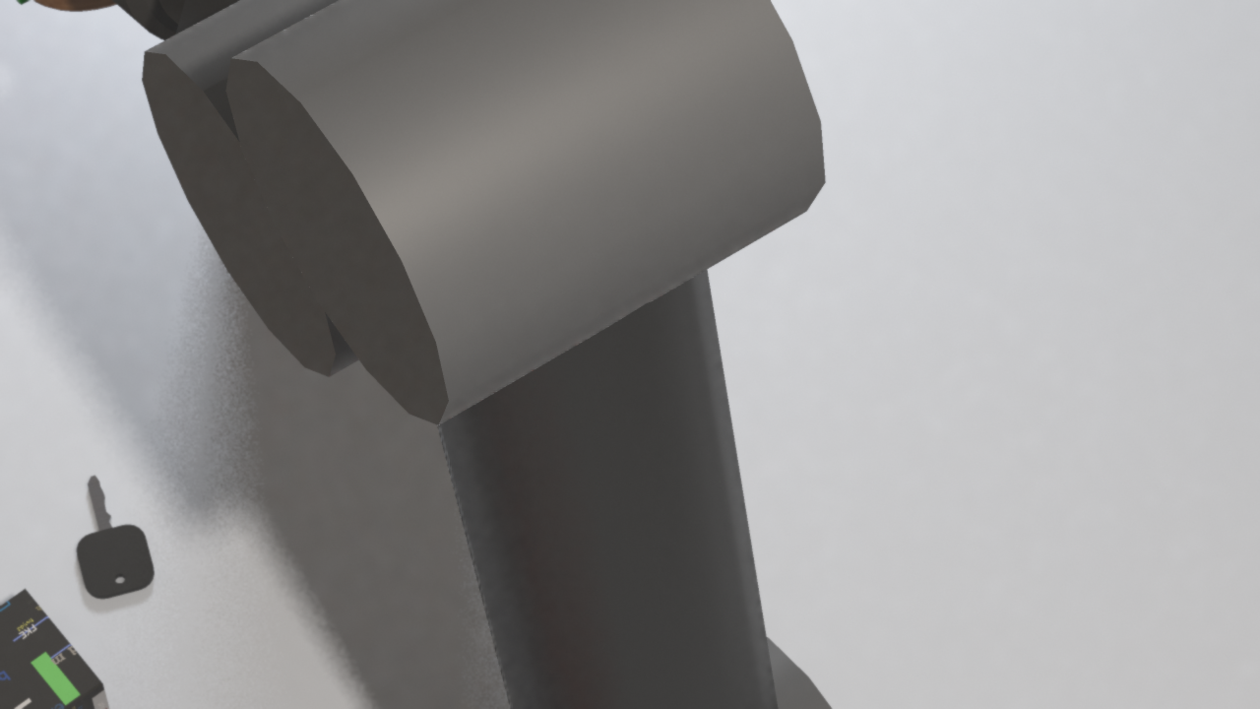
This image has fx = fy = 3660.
Find the real distance, not the image one, between the spot at pixel (499,483) and the spot at pixel (1124,584). (Unit: m) Number only.

0.48

In this picture, how far from the camera is the key near (113,553)? (Unit: m) Number only.

1.42

Does the spot at pixel (808,203) sit beyond the 0.6 meters mark from the camera?

yes

How much distance separates the camera from the spot at pixel (499,483)? (Unit: m) Number only.

1.01

Is the spot at pixel (1124,584) or the spot at pixel (594,479) the nearer one?

spot at pixel (594,479)

